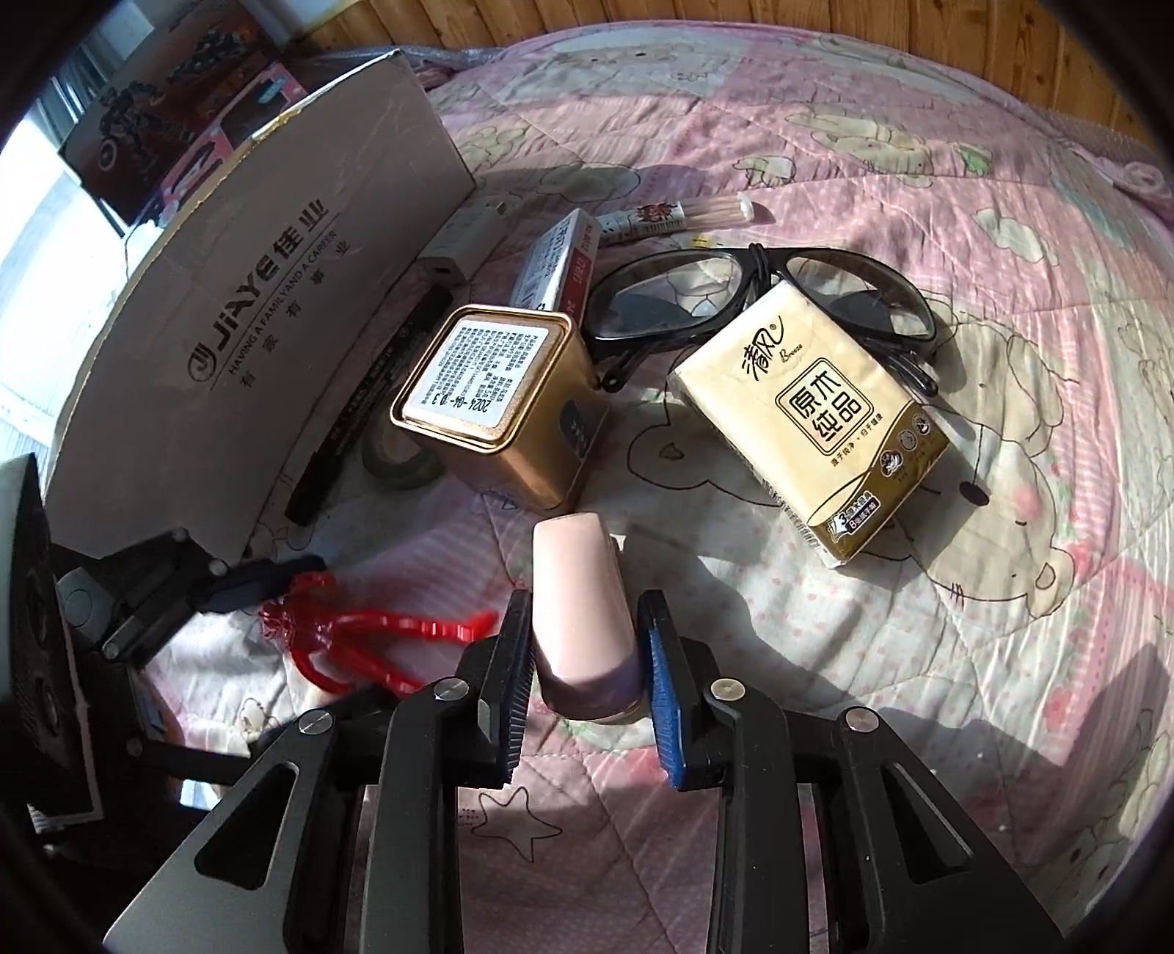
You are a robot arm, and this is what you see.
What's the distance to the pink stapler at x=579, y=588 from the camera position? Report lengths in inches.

Around 4.3 inches

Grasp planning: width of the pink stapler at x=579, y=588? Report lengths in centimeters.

Around 2.4 centimeters

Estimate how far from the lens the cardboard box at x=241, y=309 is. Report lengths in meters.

Around 0.155 meters

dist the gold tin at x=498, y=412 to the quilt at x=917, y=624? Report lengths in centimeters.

Around 14.0 centimeters

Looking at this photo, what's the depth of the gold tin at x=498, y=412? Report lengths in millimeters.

Around 115 millimeters

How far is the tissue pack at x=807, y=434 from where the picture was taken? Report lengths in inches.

Around 4.5 inches

